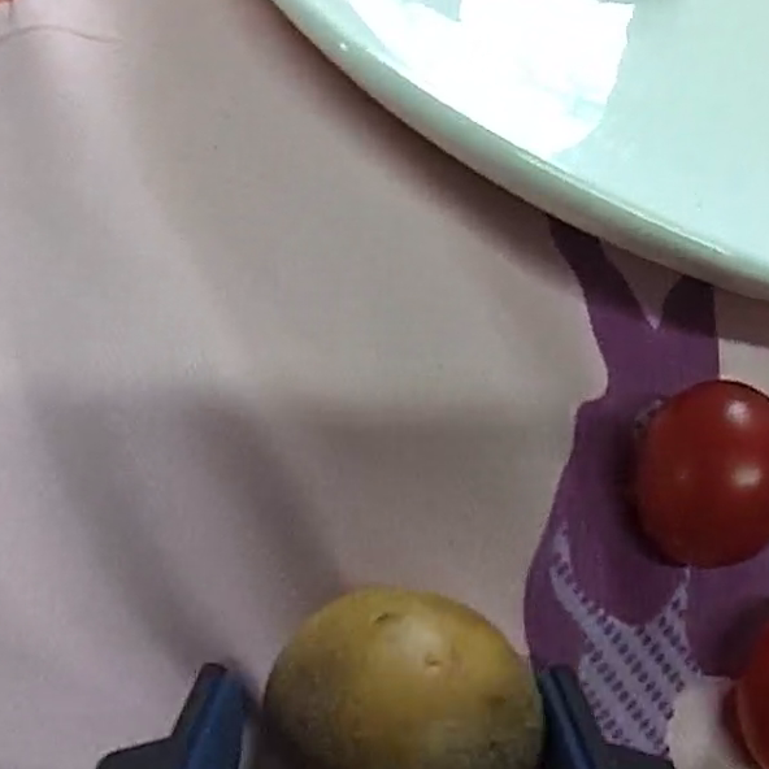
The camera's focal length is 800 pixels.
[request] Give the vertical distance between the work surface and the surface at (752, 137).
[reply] 0.000 metres
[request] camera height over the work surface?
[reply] 0.128 metres
